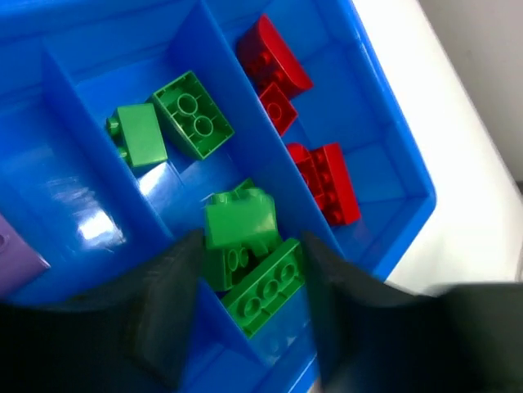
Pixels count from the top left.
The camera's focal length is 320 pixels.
### Rotate the picture 90 degrees clockwise. Does the green brick at (193, 122) end up below or above the purple brick at (20, 264)?
below

### After a vertical flip of this frame, where would the purple brick at (20, 264) appear: left or right?
left

